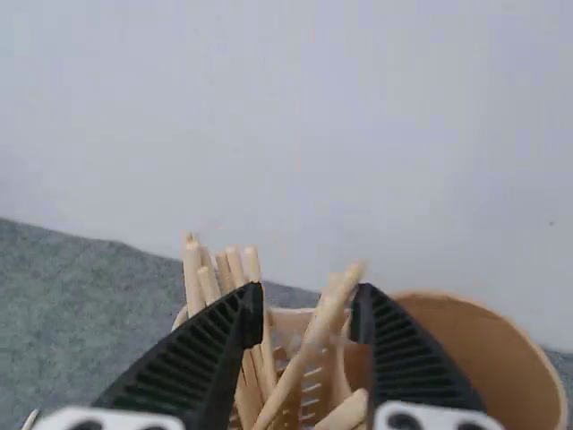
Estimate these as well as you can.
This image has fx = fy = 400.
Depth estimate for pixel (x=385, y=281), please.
15.1 inches
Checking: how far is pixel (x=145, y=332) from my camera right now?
14.0 inches
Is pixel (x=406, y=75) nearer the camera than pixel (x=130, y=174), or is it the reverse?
pixel (x=406, y=75)
